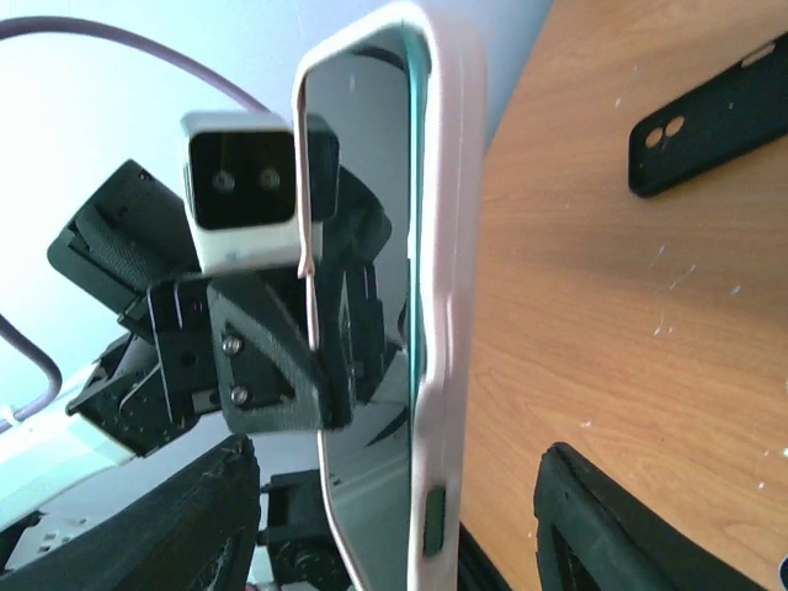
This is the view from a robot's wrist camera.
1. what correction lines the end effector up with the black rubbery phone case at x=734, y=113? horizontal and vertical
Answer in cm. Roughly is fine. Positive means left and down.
[-23, -3]
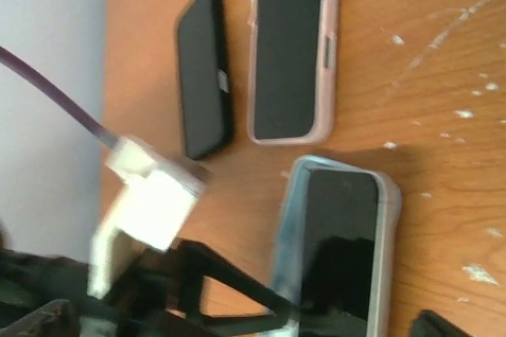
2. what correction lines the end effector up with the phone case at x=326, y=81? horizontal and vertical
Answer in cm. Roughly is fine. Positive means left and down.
[-5, -1]
